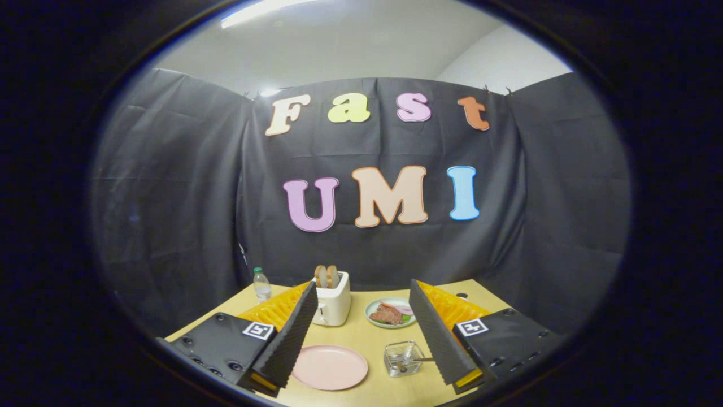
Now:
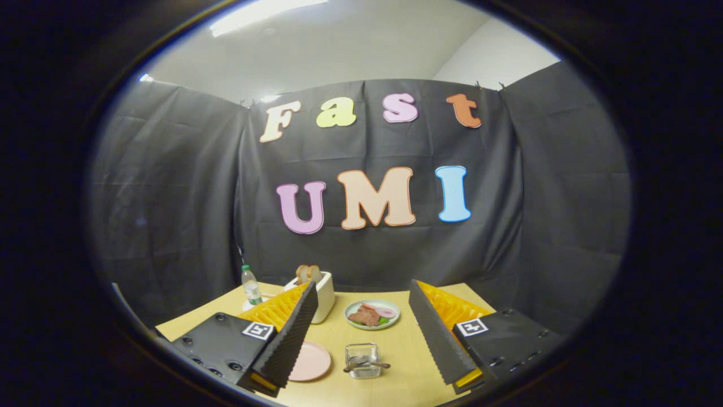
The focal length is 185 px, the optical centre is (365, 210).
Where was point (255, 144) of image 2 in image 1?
[260, 137]
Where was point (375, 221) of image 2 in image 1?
[388, 219]
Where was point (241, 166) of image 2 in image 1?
[244, 160]
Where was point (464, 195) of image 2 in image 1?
[474, 194]
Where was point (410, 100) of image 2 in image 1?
[423, 100]
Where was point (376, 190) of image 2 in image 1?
[390, 188]
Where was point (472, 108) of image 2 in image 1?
[481, 111]
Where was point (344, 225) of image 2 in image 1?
[358, 223]
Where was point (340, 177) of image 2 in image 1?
[354, 174]
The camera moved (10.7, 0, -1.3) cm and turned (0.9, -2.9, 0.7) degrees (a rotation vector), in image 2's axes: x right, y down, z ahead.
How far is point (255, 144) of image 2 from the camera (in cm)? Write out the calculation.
In image 1: (260, 137)
Lens distortion: too large to triangulate
Depth by eye ≈ 95.0 cm
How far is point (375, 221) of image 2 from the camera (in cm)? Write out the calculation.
In image 1: (388, 219)
Lens distortion: small
Without the rotation = (388, 219) rotated by (-0.9, 2.9, -0.7) degrees = (398, 222)
Disparity in x = 398 − 375 = 23 px
Pixels from centre = 398 − 365 = 33 px
Depth = (focal length × move right − pixels from centre × move ahead) ÷ disparity = (185 × 10.7 − 33 × (-1.3)) ÷ 23 = (1979.5 − (-42.9)) ÷ 23 = 2022.4 ÷ 23 = 87.9 cm
